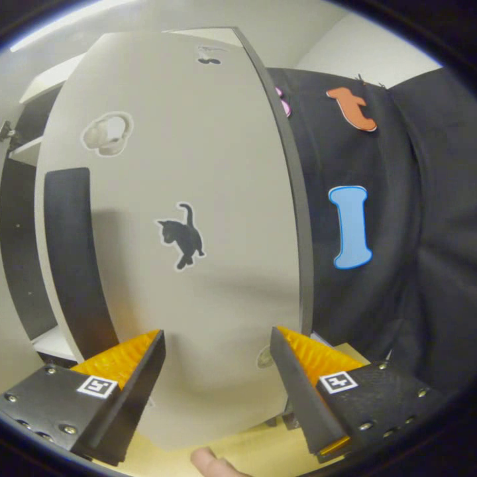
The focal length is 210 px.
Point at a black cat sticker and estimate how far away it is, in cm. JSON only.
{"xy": [182, 235], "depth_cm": 17.3}
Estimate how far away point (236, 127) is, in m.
0.188
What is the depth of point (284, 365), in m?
0.106
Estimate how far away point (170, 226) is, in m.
0.169
